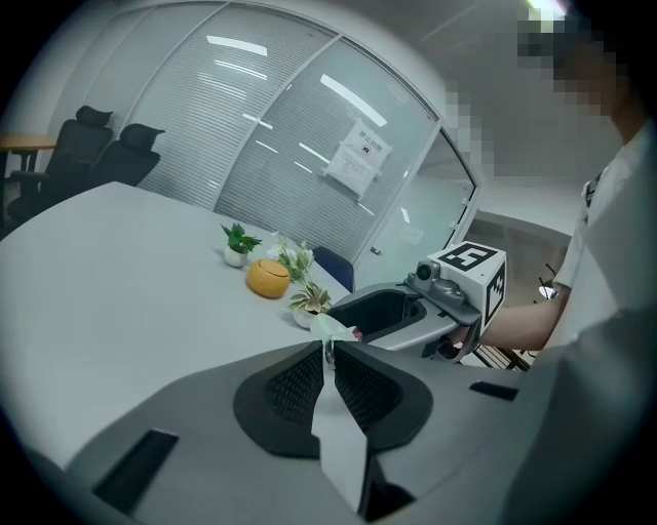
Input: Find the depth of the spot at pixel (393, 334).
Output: Approximately 4.3 in.
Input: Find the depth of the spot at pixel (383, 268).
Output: Approximately 78.0 in.
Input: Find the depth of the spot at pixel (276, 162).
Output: Approximately 33.6 in.
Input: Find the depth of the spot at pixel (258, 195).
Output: Approximately 35.6 in.
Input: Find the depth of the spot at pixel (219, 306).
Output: Approximately 9.2 in.
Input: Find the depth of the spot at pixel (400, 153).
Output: Approximately 39.1 in.
